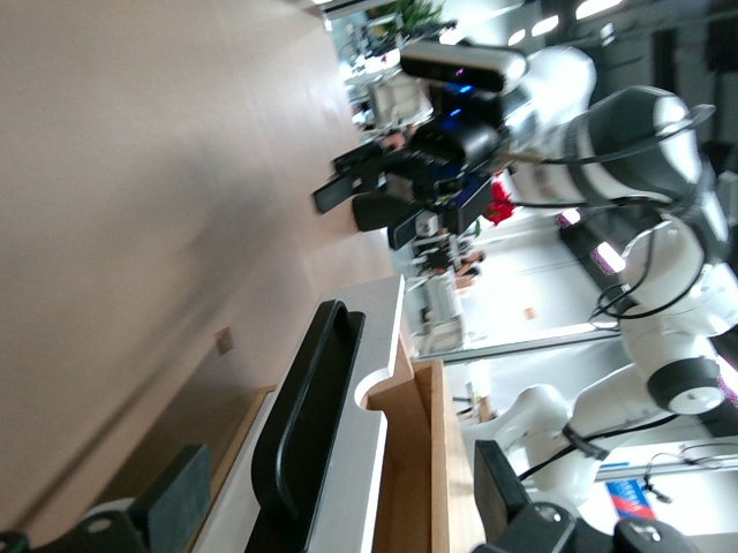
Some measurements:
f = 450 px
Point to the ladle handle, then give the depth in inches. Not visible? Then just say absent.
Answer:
absent
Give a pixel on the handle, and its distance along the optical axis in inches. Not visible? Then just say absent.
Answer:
(306, 427), 9 in
